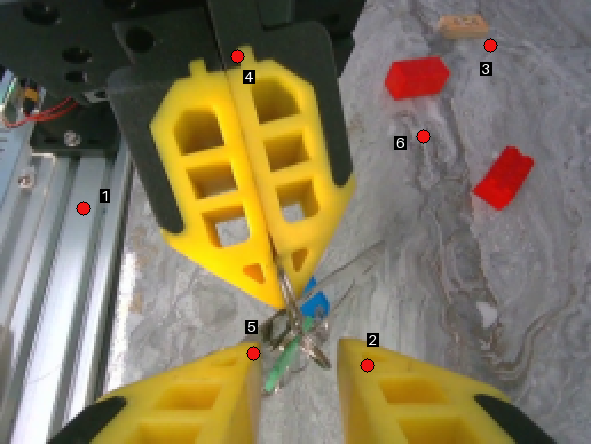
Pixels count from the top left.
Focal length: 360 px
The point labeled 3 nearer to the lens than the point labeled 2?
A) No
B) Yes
A)
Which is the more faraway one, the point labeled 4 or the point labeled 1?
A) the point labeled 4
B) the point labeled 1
B)
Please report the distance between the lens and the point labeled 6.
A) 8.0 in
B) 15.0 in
B)
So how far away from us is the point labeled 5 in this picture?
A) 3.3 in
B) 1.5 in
A)
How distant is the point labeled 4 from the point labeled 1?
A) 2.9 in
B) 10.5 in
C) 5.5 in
B)
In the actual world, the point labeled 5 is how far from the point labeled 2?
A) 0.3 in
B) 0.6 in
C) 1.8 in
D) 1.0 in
D)
